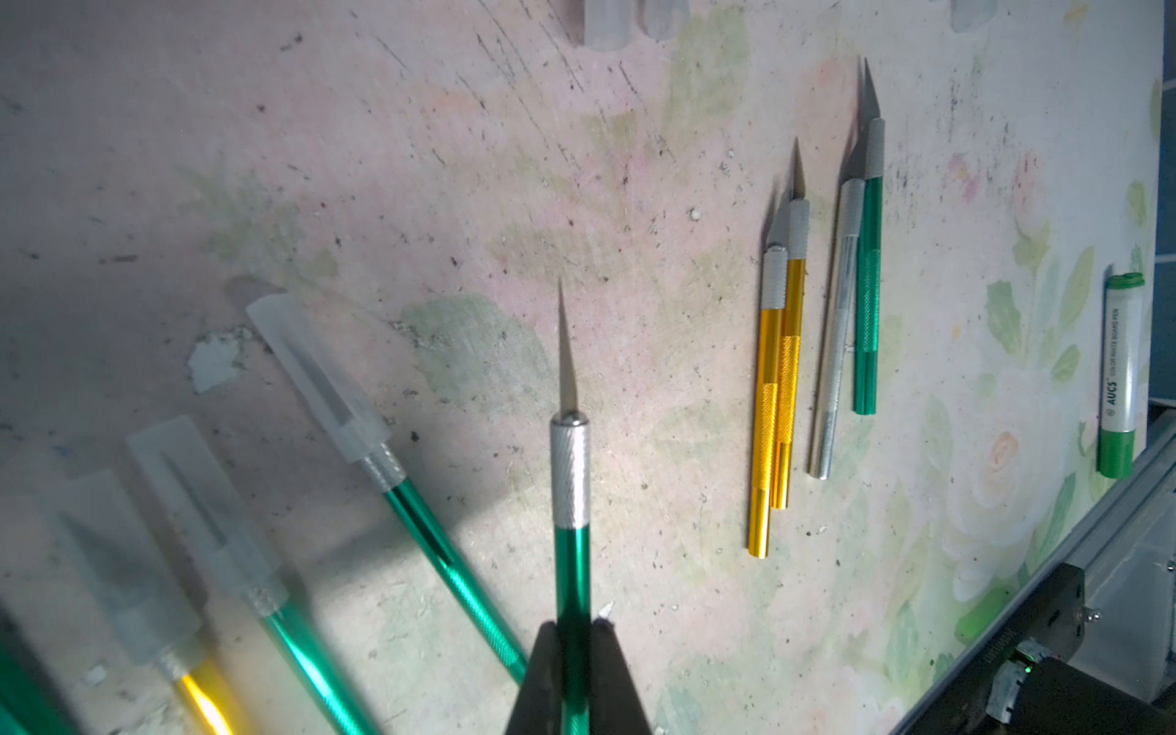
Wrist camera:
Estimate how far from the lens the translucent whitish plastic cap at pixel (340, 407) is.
About 0.103 meters

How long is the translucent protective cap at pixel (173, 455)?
About 0.041 meters

